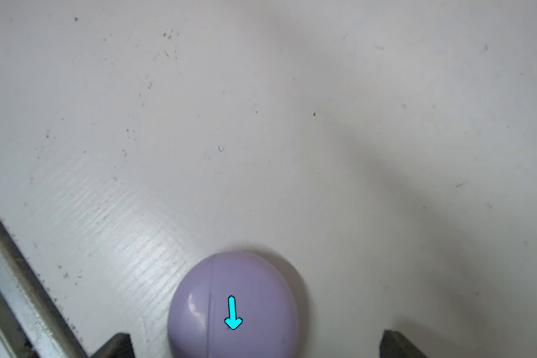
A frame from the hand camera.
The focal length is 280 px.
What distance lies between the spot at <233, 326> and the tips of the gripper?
approximately 0.4 inches

